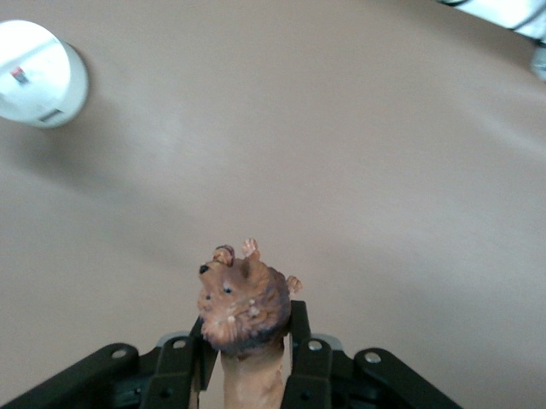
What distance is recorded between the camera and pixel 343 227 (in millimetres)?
420

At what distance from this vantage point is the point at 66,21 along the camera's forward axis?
420 millimetres

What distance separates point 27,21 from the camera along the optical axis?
1.381 ft

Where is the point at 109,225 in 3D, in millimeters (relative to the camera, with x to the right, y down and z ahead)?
(-215, 22, 427)

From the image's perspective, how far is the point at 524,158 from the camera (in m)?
0.413

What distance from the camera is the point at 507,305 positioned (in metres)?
0.419

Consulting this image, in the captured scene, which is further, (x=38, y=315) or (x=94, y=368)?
(x=38, y=315)

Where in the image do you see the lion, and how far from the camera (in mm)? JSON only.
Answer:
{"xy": [243, 298], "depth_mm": 113}

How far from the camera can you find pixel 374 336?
1.389 ft

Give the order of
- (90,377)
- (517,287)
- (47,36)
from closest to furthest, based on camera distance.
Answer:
(90,377)
(47,36)
(517,287)

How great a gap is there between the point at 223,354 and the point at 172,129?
35.2cm

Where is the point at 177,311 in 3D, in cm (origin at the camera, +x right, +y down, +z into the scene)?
(-12.8, 13.4, 42.8)

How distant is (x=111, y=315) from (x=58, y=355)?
0.297 feet

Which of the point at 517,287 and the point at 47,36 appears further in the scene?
the point at 517,287

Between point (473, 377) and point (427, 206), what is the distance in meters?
0.230

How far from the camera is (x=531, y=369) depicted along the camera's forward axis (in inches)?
16.57

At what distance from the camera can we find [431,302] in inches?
16.55

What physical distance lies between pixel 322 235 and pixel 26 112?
387mm
